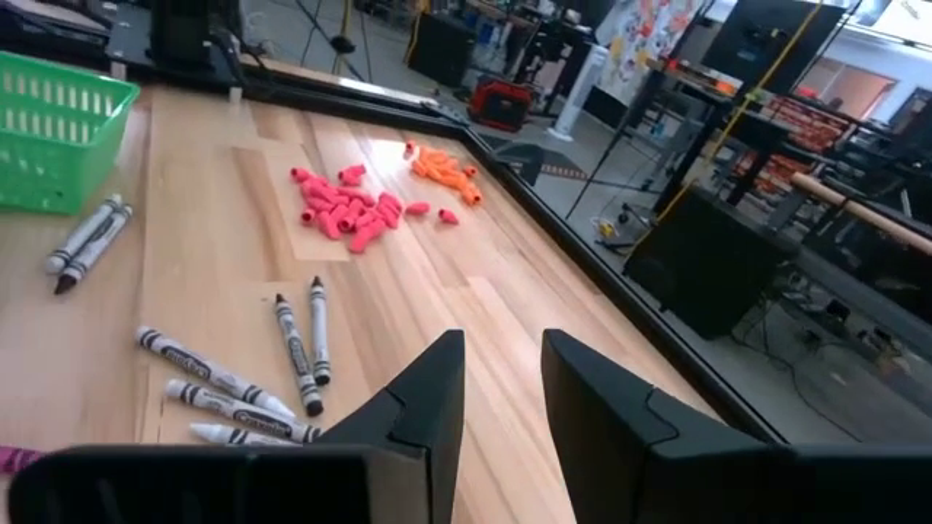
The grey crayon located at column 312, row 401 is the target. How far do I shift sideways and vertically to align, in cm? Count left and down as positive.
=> +8.8, +9.5
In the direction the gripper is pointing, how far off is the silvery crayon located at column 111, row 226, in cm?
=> 18.4
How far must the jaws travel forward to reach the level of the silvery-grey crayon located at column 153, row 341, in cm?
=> 11.2
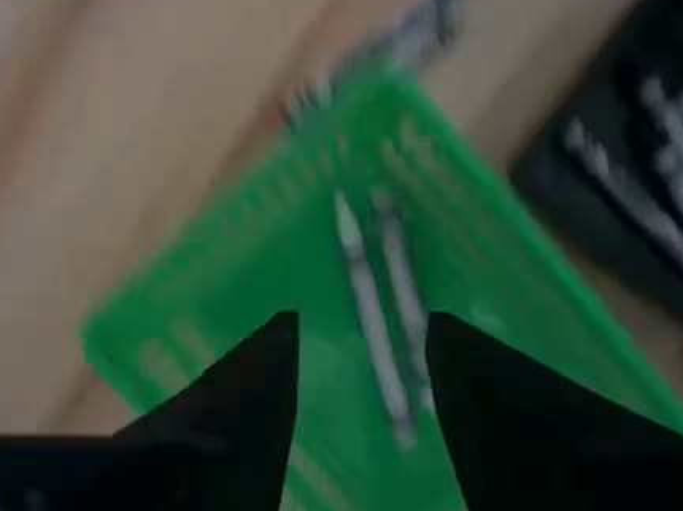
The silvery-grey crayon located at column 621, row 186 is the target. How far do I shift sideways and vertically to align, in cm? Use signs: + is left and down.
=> -9.9, -1.3
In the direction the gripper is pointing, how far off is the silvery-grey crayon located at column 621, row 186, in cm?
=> 8.6
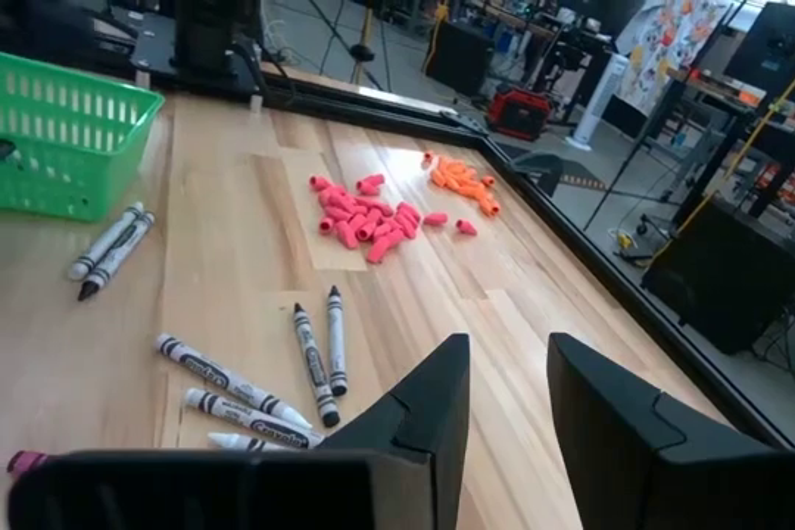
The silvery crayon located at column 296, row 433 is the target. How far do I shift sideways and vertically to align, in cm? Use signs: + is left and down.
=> +9.3, +9.9
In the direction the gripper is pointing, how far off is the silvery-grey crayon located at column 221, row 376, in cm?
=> 10.7
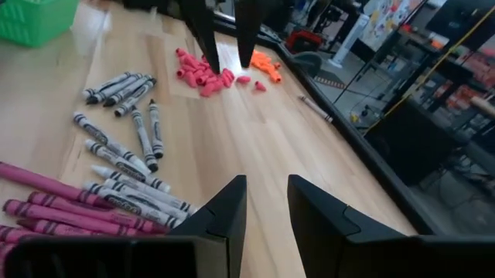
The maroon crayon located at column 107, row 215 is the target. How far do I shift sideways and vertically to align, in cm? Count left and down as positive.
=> +10.7, +5.4
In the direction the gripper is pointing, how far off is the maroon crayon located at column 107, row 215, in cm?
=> 4.8
